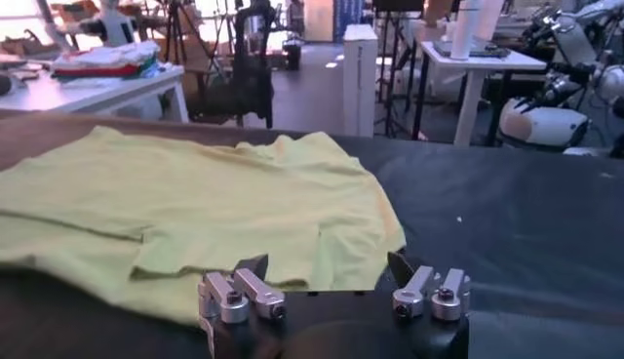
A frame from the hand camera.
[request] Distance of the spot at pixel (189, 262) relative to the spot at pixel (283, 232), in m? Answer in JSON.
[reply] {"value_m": 0.099}
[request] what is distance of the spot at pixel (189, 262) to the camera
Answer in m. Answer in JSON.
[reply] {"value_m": 0.313}
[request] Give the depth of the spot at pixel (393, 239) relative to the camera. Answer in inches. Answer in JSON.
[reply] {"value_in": 13.0}
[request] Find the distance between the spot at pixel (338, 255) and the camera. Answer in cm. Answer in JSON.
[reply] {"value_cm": 32.2}
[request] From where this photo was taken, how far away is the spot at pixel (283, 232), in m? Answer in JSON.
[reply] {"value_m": 0.352}
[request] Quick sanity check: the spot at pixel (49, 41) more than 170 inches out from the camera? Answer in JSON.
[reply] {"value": false}
